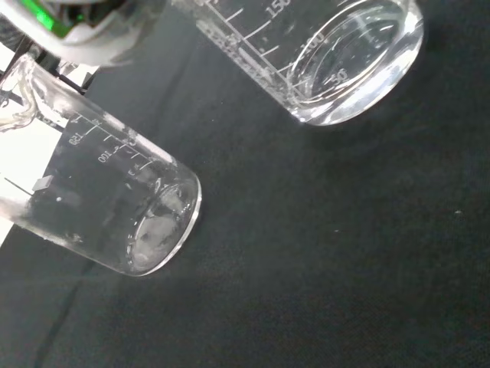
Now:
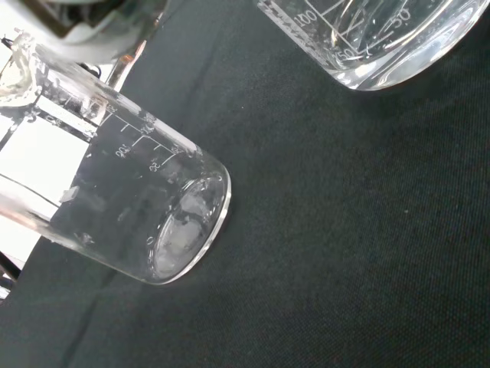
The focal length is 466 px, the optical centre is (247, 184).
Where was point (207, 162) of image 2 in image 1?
[181, 171]
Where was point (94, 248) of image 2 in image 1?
[82, 246]
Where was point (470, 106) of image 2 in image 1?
[387, 152]
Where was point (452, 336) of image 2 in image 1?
[358, 328]
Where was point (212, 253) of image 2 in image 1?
[184, 251]
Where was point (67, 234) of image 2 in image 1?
[60, 235]
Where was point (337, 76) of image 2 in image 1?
[291, 112]
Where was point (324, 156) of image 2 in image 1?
[279, 176]
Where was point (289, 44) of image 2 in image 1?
hidden
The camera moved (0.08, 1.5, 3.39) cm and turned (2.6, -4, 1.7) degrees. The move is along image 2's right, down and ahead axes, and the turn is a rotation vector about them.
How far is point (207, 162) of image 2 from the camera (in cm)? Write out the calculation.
Match in image 1: (181, 171)
Lens distortion: small
Corrected for the turn = (181, 171) rotated by (-2.6, 4, -1.7) degrees = (214, 194)
Disparity in y = 194 - 162 = 32 px
Pixels from centre = 194 - 184 = 10 px
Depth = (focal length * move down - pixels from centre * move ahead) / disparity = (466 * 1.5 - 10 * 3.39) / 32 = (699 - 33.9) / 32 = 665.1 / 32 = 20.8 cm
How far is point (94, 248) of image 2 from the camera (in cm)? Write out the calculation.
Match in image 1: (82, 246)
Lens distortion: small
Corrected for the turn = (82, 246) rotated by (-2.6, 4, -1.7) degrees = (119, 270)
Disparity in x = 119 - 94 = 25 px
Pixels from centre = 119 - 247 = -128 px
Depth = (focal length * move right - pixels from centre * move ahead) / disparity = (466 * 0.08 - (-128) * 3.39) / 25 = (37.28 - (-433.92)) / 25 = 471.2 / 25 = 18.8 cm
